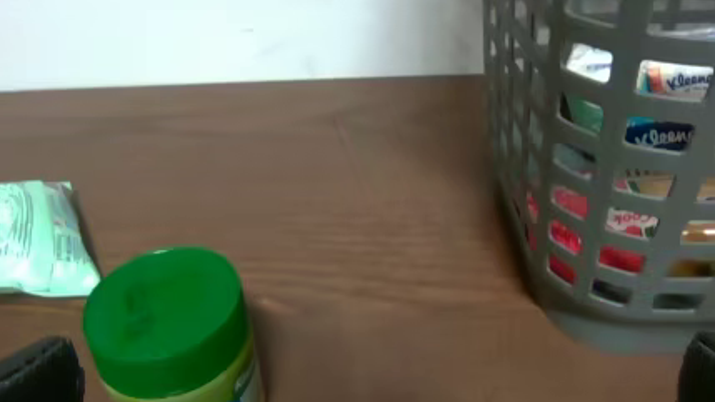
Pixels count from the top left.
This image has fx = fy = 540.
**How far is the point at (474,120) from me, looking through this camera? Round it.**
Around 53 cm.

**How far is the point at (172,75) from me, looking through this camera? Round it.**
Around 63 cm.

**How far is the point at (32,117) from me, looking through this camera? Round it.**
Around 57 cm.

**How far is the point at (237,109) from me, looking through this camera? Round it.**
Around 57 cm.

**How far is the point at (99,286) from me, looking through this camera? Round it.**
Around 23 cm.

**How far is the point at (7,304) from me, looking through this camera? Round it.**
Around 35 cm.

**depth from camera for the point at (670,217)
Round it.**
Around 23 cm.

